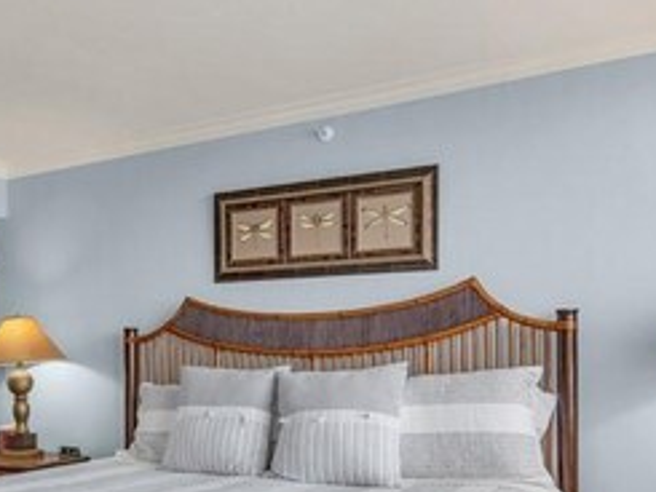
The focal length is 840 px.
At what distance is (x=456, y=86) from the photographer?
12.9 feet

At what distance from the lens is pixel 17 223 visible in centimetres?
486

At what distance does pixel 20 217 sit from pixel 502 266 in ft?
9.05

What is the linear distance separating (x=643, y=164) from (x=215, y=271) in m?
1.88

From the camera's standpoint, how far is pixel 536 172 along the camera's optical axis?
149 inches

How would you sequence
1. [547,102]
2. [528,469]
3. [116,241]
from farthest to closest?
[116,241], [547,102], [528,469]

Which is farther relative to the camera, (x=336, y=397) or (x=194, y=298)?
(x=194, y=298)

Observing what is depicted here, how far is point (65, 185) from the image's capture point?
4739 millimetres

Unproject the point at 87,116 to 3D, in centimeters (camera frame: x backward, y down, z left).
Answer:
(-407, -64, 117)

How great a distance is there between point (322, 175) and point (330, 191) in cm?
11

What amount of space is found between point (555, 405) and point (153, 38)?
209 centimetres

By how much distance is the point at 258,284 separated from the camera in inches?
164

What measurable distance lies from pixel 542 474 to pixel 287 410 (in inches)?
37.3

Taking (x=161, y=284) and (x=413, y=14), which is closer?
(x=413, y=14)

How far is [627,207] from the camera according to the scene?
142 inches

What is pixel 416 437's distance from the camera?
10.6 ft

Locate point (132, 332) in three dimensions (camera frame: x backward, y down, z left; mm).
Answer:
(-4320, 448, 1022)

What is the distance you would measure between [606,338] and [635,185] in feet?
1.92

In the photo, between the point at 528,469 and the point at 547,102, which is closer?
the point at 528,469

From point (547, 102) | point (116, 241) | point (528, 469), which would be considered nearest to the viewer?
point (528, 469)

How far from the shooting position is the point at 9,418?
4.68m

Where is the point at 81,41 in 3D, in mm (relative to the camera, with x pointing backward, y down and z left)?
(-3243, -785, 947)

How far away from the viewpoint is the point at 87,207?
4.65 meters
